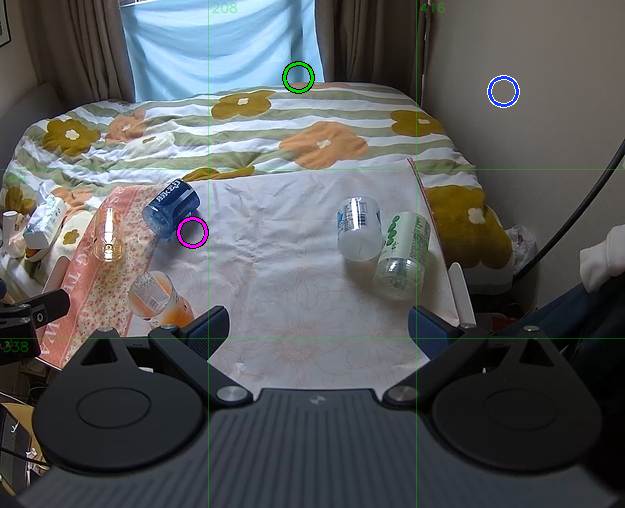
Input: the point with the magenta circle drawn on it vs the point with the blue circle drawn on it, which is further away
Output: point with the blue circle drawn on it
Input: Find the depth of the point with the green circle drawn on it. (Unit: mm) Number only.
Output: 1485
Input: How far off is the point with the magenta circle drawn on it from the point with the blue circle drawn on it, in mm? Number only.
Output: 1004
